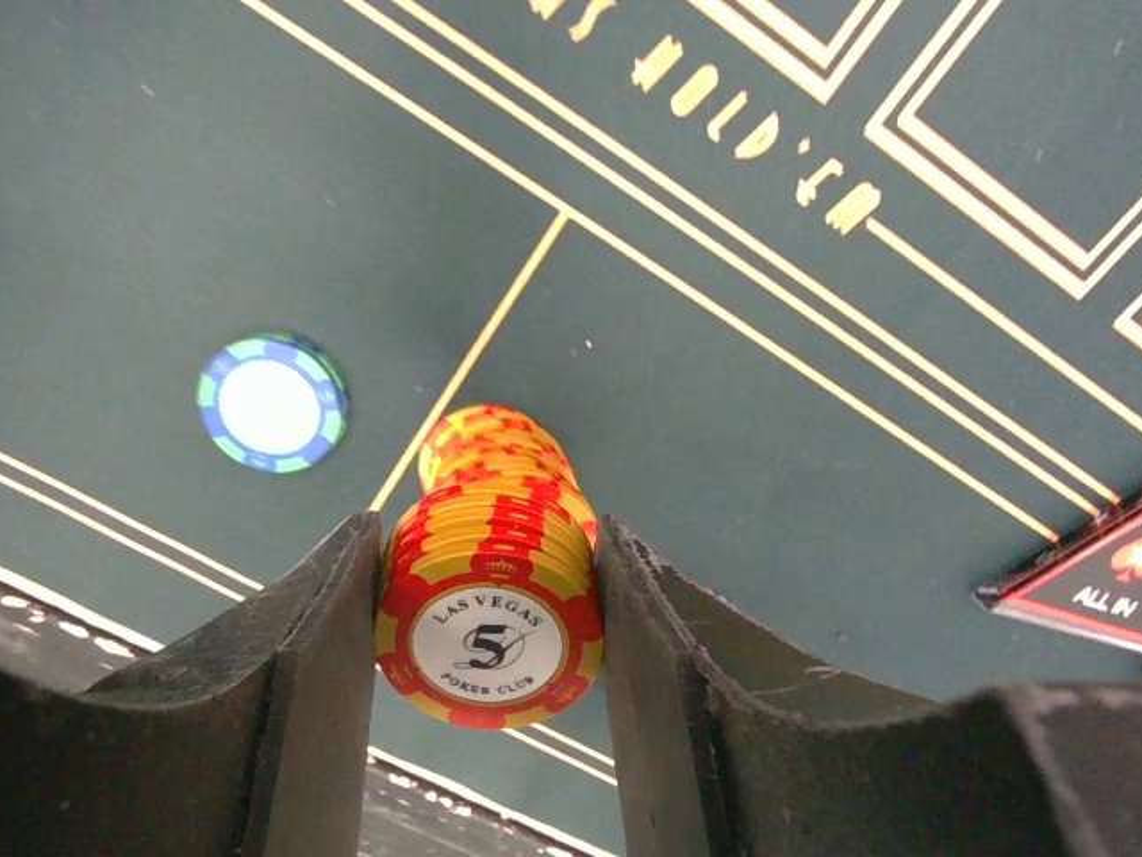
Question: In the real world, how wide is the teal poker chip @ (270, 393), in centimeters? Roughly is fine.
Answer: I'd say 4cm.

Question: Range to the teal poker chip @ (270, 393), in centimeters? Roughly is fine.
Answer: Estimated at 21cm.

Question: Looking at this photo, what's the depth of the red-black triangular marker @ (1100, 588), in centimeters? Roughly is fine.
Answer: Its depth is about 24cm.

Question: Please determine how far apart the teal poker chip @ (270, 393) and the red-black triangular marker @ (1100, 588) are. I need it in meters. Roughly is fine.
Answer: Best guess: 0.26m.

